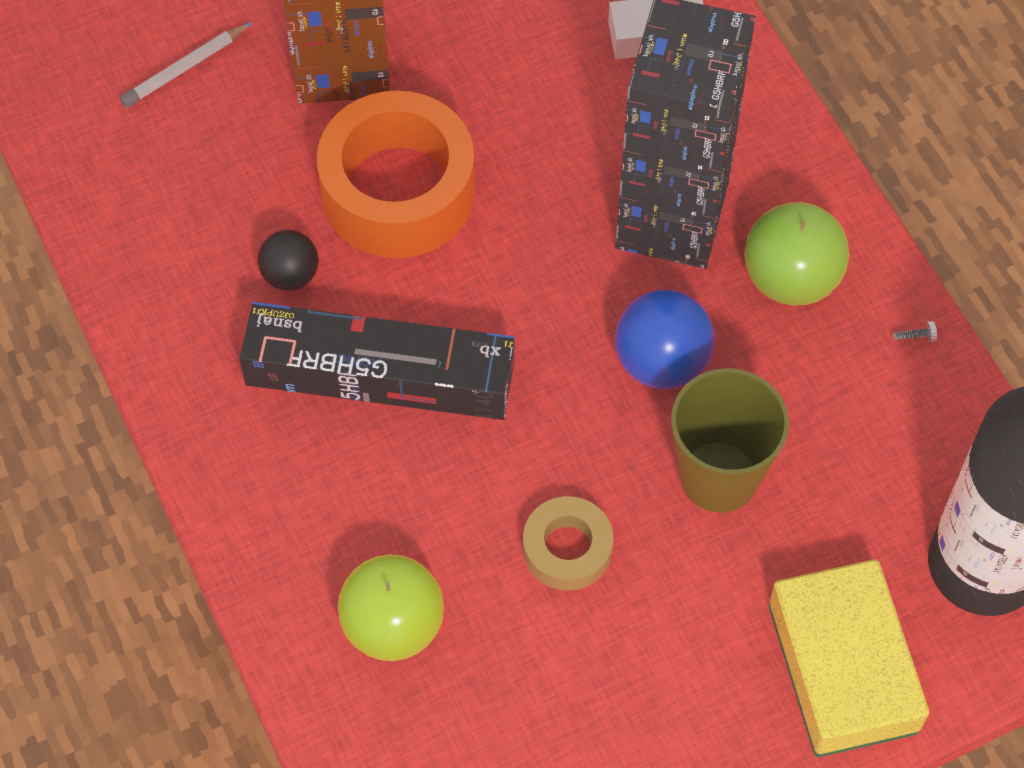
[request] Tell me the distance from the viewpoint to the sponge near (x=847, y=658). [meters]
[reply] 1.41
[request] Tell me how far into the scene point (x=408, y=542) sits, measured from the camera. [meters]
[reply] 1.49
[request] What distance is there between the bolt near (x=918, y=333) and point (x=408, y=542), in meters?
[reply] 0.38
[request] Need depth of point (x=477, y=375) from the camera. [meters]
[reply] 1.50
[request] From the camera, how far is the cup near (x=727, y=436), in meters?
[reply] 1.51
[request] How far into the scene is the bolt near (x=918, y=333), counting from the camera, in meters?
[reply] 1.55
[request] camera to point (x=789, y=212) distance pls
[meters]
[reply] 1.53
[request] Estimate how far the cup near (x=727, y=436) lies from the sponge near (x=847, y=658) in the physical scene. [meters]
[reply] 0.18
